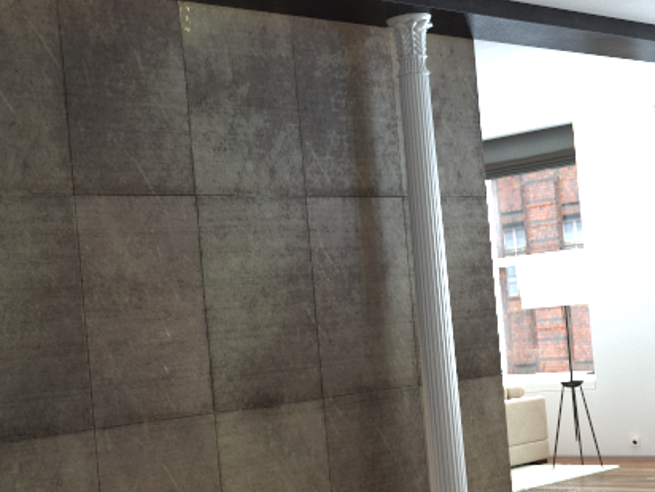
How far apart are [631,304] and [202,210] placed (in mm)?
6868

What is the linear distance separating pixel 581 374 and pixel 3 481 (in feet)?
28.1

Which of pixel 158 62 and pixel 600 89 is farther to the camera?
pixel 600 89

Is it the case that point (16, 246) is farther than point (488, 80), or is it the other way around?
point (488, 80)

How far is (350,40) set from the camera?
7.45 m

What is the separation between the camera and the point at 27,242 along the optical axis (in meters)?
5.74

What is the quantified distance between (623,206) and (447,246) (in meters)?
5.09

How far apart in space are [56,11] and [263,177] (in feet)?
4.51

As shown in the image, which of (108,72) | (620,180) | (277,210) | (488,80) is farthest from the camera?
(620,180)

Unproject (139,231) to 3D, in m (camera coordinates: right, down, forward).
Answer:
(-0.83, -0.07, 6.21)

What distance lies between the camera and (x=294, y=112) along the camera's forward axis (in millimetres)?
7073

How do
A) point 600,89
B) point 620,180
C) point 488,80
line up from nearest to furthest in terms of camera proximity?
point 488,80
point 600,89
point 620,180

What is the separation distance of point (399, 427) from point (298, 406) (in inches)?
30.9

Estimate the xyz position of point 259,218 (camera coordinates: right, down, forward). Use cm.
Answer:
(-33, -13, 680)

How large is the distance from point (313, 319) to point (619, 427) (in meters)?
6.33

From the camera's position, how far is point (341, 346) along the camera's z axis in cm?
715

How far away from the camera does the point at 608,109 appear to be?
12.7m

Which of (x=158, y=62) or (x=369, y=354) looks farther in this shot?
(x=369, y=354)

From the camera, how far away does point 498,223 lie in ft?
45.6

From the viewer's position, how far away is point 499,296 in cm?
1385

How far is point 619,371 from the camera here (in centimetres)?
1266

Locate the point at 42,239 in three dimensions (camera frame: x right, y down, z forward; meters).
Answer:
(-1.19, -0.03, 5.80)

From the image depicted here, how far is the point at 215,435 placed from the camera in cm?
643
